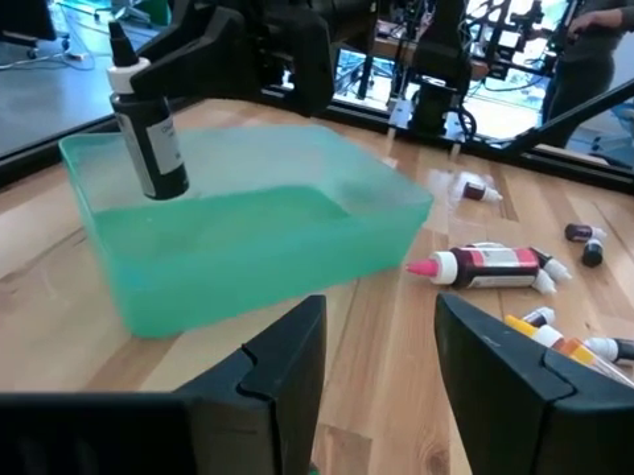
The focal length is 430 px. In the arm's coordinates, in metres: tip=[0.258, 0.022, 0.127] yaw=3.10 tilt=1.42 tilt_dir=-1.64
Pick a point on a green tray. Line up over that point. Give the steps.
Green tray: at (248, 246)
Where the gripper would land: below the image
Offset right in the image ≈ -0.057 m
Offset up in the image ≈ 0.148 m
Image right, in the arm's axes = (cos(yaw), sin(yaw)) = (cos(3.10), sin(3.10)) = (-0.999, 0.042)
Image up, in the arm's axes = (-sin(yaw), cos(yaw)) = (-0.042, -0.999)
Move = offset right × image right + offset up × image up = -0.057 × (-0.999, 0.042) + 0.148 × (-0.042, -0.999) = (0.051, -0.150) m
Target = tip + move = (0.258, 0.022) + (0.051, -0.150) = (0.309, -0.128) m
Length of the move = √(0.051² + (-0.150)²) = 0.158 m
Lined up already (within 0.02 m)? 0.158 ≥ 0.02, so no
